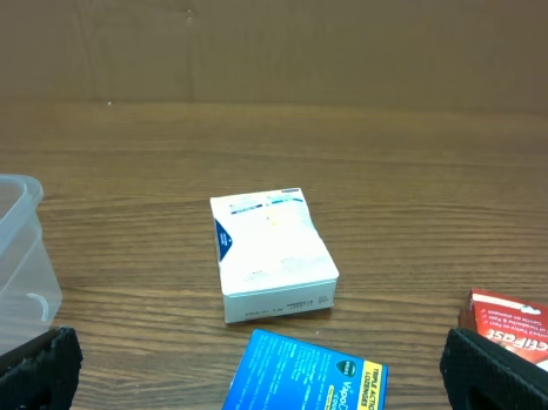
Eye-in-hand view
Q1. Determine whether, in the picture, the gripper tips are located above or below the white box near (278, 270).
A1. below

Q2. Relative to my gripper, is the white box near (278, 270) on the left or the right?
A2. right

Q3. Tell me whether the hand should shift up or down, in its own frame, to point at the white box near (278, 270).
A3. down

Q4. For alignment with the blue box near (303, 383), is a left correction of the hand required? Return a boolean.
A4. false

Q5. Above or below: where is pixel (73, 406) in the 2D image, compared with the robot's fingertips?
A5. below

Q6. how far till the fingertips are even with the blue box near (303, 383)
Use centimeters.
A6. 8 centimeters

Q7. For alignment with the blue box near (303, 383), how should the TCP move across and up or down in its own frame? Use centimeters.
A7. right 3 centimeters, down 10 centimeters

